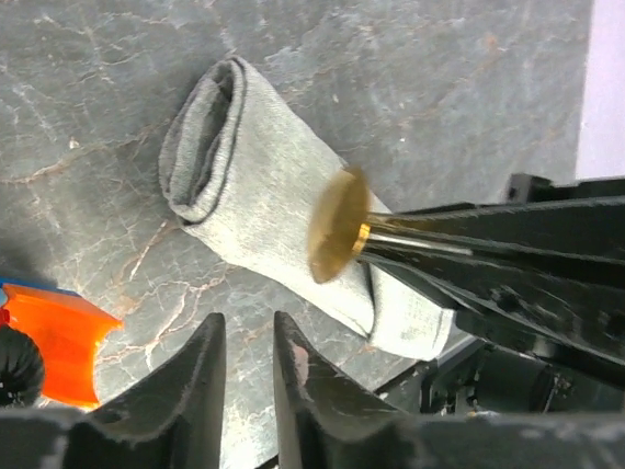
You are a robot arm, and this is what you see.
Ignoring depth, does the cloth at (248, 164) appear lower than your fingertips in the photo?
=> no
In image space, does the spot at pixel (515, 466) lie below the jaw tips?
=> yes
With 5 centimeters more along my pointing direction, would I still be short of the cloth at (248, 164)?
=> yes
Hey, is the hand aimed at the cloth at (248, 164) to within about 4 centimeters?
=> yes
